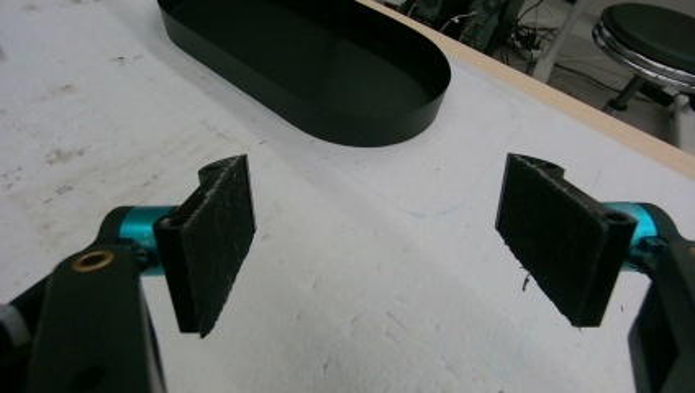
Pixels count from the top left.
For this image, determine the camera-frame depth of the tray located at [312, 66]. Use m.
0.328 m, roughly.

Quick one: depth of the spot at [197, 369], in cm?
16.5 cm.

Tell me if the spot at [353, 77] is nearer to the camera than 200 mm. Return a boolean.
false

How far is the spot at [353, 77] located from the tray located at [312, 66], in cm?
About 4.0 cm apart.

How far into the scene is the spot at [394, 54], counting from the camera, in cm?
The camera is 34.8 cm from the spot at [394, 54].

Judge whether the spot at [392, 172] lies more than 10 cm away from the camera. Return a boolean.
true

